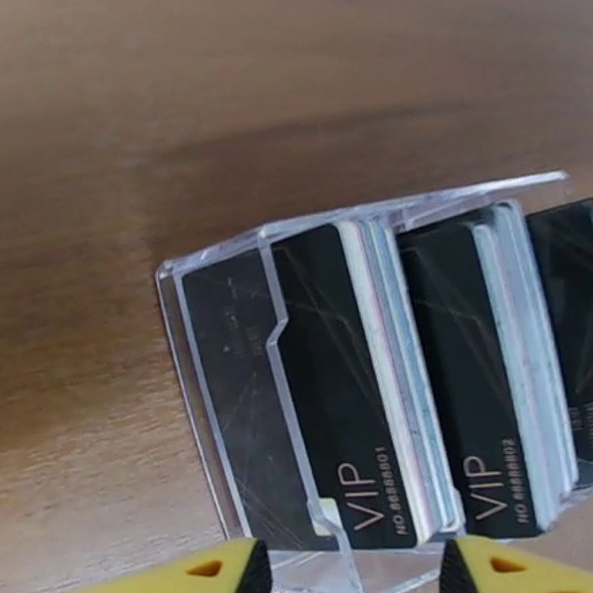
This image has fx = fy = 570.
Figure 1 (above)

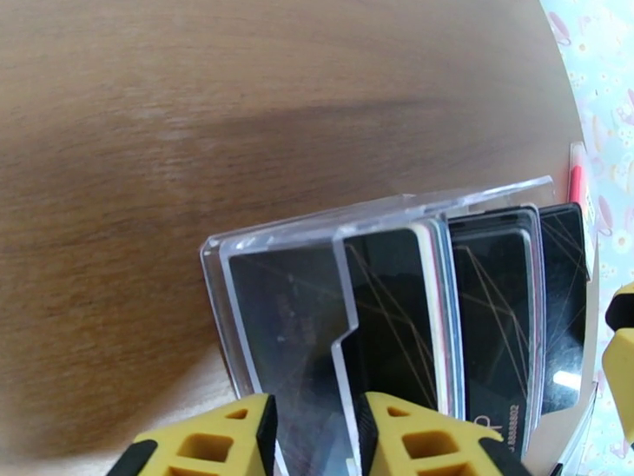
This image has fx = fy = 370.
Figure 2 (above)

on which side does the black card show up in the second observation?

right

